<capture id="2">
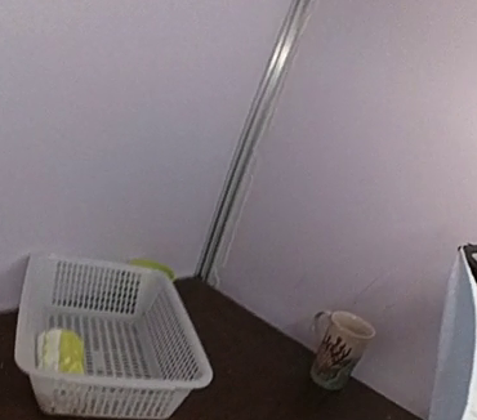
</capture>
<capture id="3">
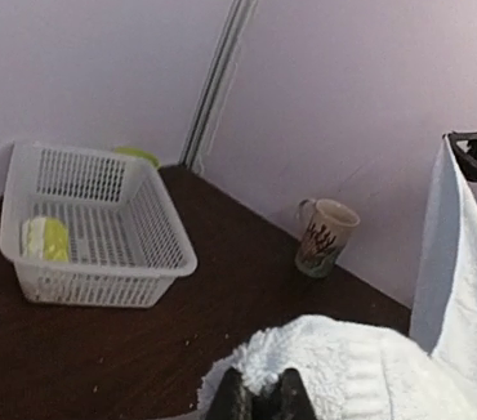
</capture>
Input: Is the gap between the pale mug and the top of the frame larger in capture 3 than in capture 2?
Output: no
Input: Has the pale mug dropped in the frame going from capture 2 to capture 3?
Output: no
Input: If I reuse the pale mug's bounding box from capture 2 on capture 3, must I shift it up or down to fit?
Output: up
